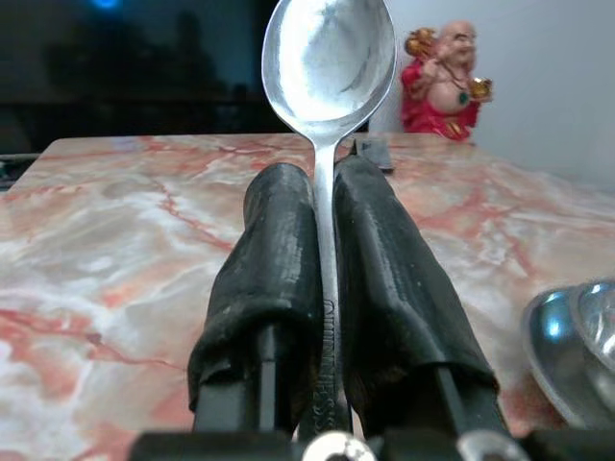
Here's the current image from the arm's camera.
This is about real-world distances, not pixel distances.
direct distance the spot at pixel (301, 84)–the spot at pixel (437, 99):
1031mm
camera depth of the spot at pixel (475, 211):
478mm
farther target (the spot at pixel (29, 60), the spot at pixel (437, 99)):
the spot at pixel (437, 99)
the spot at pixel (297, 82) depth:
122mm
camera range to the spot at pixel (80, 304):
274mm
farther from lens, the spot at pixel (18, 362) or the spot at pixel (301, 84):
the spot at pixel (18, 362)
line length the spot at pixel (297, 82) to the spot at pixel (18, 362):
229mm
